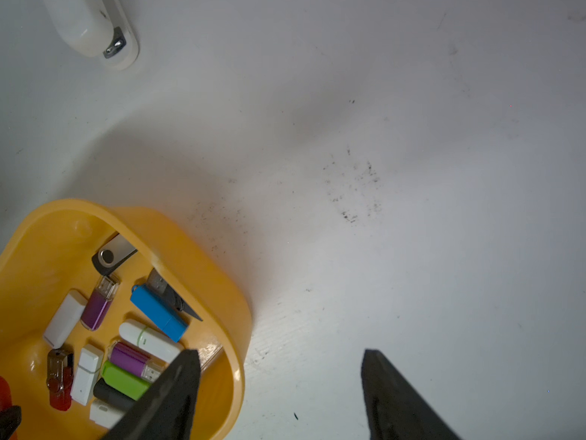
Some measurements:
| sensor-to-spot at (412,164) distance | 175 mm |
| sensor-to-spot at (66,406) distance | 217 mm |
| sensor-to-spot at (311,160) distance | 178 mm |
| sensor-to-spot at (410,277) distance | 186 mm |
| sensor-to-spot at (85,415) distance | 222 mm |
| sensor-to-spot at (37,364) distance | 219 mm |
| the spot at (410,147) camera range | 173 mm |
